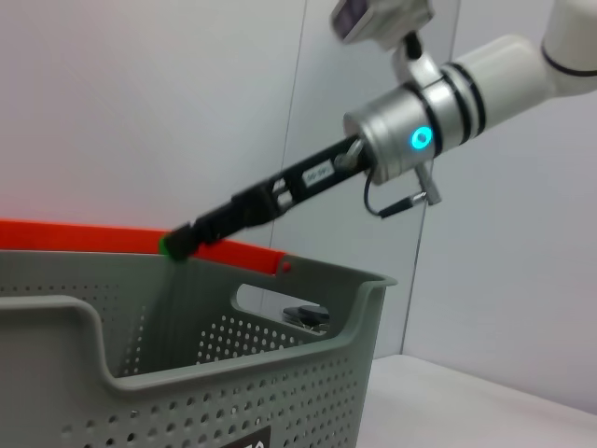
### please estimate depth for the bin @ (56, 322)
A rough figure will do.
About 211 millimetres

### Work out how far point (143, 339) is from the camera's viewpoint. A rough figure will do.
About 546 millimetres

### How far do you reckon point (48, 243) is from the bin @ (56, 322)? A rough figure will do.
About 284 millimetres

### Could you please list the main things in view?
In view are a grey perforated plastic basket with a red-orange strip along its far rim, a white and black robot arm with a glowing blue ring, a white surface and pale wall panels.

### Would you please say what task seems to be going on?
The robot arm seems to be reaching over the grey basket, perhaps to pick something up or put something in, though the exact task isn't clear.

### how much further is point (534, 293) than point (95, 329) from the cam
A rough figure will do.
About 677 millimetres

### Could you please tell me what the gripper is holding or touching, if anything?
The dark tool on the arm has a green tip close to the red-orange strip, but it isn't clear whether it is holding or touching anything.

